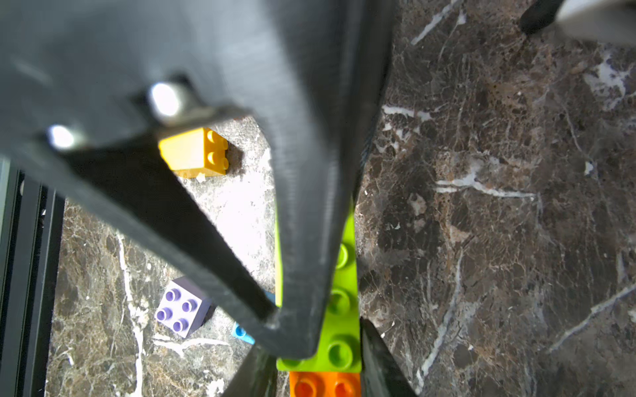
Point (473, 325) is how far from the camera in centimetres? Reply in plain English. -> Point (473, 325) lies at roughly 16.9 cm from the camera.
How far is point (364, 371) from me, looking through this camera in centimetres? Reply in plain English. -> Point (364, 371) has a depth from the camera of 8.2 cm.
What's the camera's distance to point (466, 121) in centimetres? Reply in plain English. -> Measured from the camera, point (466, 121) is 17.6 cm away.
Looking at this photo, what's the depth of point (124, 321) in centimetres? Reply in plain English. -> The distance from the camera to point (124, 321) comes out to 20.6 cm.
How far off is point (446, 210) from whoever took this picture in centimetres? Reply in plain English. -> Measured from the camera, point (446, 210) is 17.5 cm away.
